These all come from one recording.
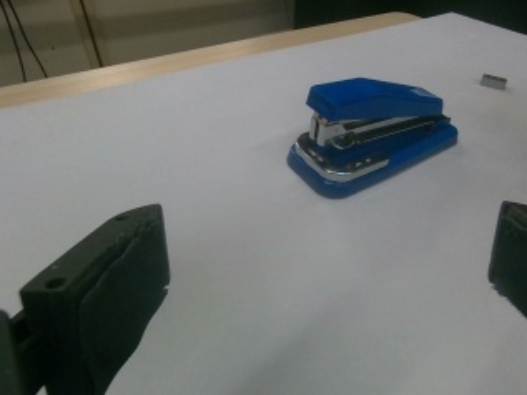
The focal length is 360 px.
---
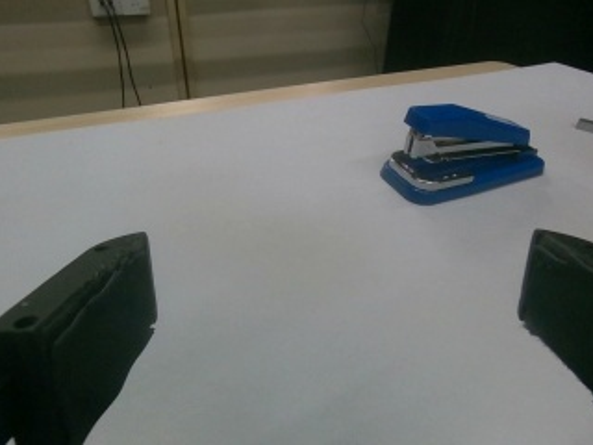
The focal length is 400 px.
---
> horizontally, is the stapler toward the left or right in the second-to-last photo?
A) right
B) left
A
